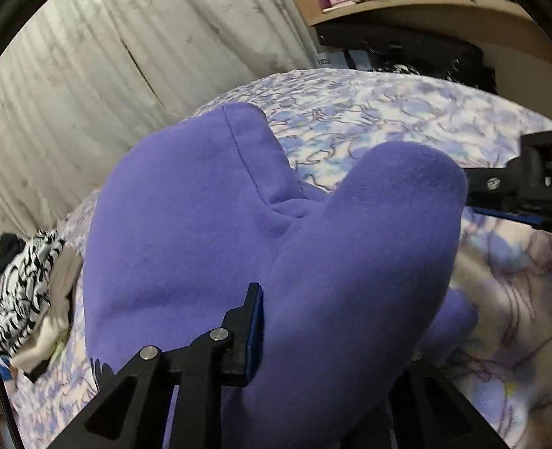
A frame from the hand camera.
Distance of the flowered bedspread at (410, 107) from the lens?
12.1in
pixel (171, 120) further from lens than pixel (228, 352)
yes
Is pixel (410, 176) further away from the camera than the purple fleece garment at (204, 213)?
no
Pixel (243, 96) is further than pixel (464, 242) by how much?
24.9in
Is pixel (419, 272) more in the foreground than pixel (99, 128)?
yes
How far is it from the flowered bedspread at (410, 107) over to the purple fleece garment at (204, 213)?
14.5in
